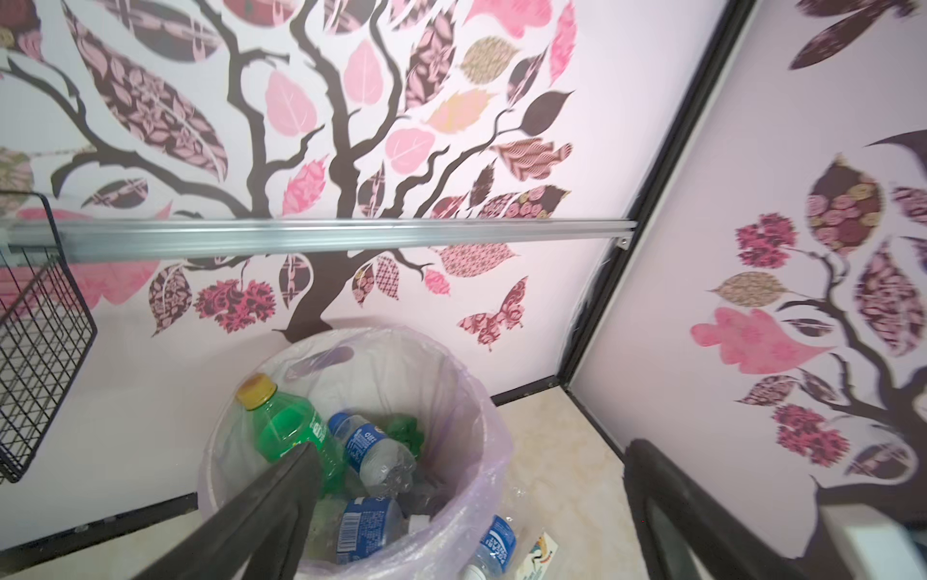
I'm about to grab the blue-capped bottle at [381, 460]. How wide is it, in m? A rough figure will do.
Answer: 0.06 metres.
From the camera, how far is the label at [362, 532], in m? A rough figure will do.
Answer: 0.29 metres.
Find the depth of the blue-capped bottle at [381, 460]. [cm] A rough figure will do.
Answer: 39 centimetres.
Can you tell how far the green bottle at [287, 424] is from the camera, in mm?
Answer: 339 millimetres.
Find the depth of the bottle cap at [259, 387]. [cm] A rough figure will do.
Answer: 32 centimetres.
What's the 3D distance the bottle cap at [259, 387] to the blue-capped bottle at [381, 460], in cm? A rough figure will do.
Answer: 16 centimetres.
